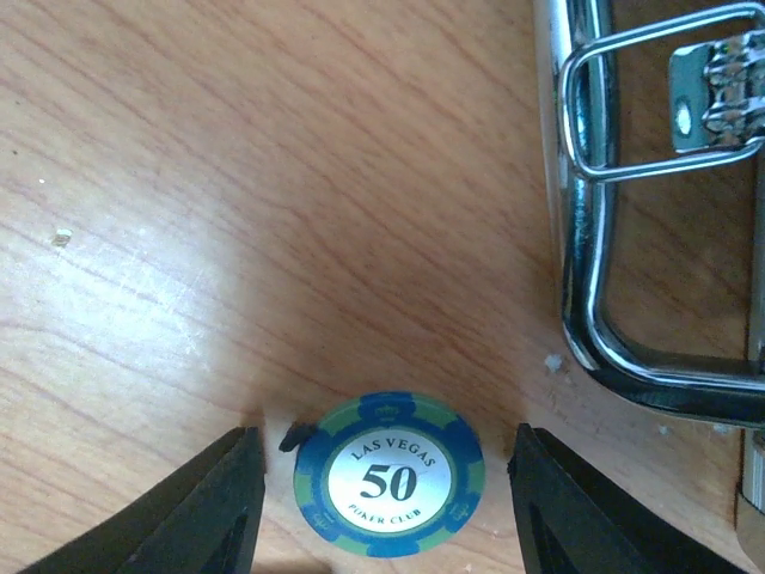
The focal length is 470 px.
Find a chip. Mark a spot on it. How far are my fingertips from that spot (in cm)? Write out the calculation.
Where the fingertips would meet: pixel (388, 452), depth ≈ 9.5 cm
Chip: pixel (391, 471), depth ≈ 9.4 cm
Ahead = object depth − fingertip depth = 9.4 − 9.5 = -0.1 cm
Right of the fingertips ≈ 0.1 cm
Down from the fingertips ≈ 0.4 cm
Distance = √(ahead² + right² + down²) = √((-0.1)² + 0.1² + 0.4²) = 0.4 cm
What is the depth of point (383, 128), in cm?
7.9
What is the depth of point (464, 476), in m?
0.096
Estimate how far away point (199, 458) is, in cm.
7.5
